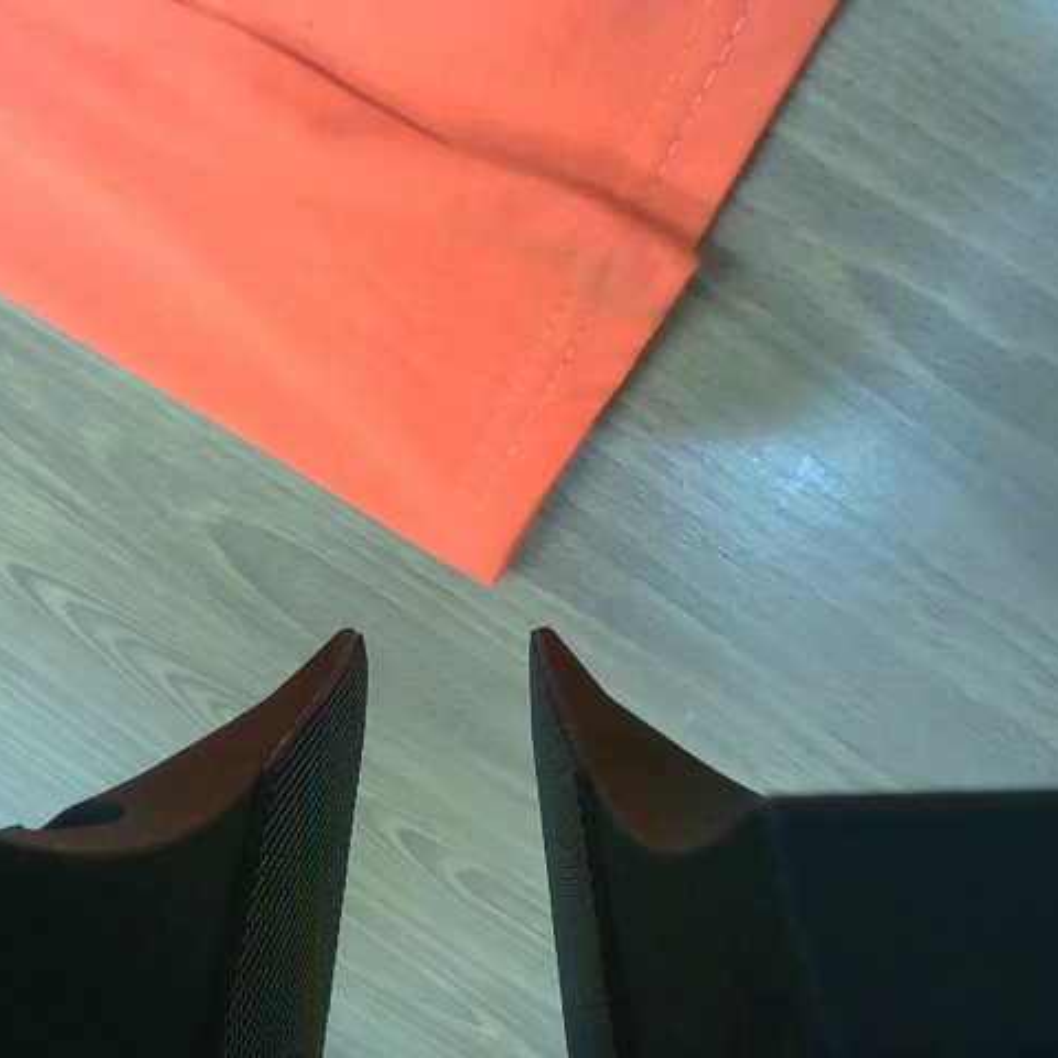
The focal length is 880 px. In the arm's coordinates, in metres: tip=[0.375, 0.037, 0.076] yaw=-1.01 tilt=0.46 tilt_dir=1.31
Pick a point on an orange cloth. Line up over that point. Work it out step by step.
Orange cloth: pixel (391, 232)
Spot straight below the gripper: (528, 504)
Gap right in the image ≈ -0.030 m
Gap up in the image ≈ 0.056 m
Image right, in the arm's axes = (cos(yaw), sin(yaw)) = (cos(-1.01), sin(-1.01)) = (0.532, -0.847)
Image up, in the arm's axes = (-sin(yaw), cos(yaw)) = (0.847, 0.532)
Move = gap right × image right + gap up × image up = -0.030 × (0.532, -0.847) + 0.056 × (0.847, 0.532) = (0.031, 0.055) m
New position = tip + move = (0.375, 0.037) + (0.031, 0.055) = (0.406, 0.092) m
Distance to move = √(0.031² + 0.055²) = 0.063 m
Lined up before the move (within 0.02 m)? 0.063 ≥ 0.02, so no
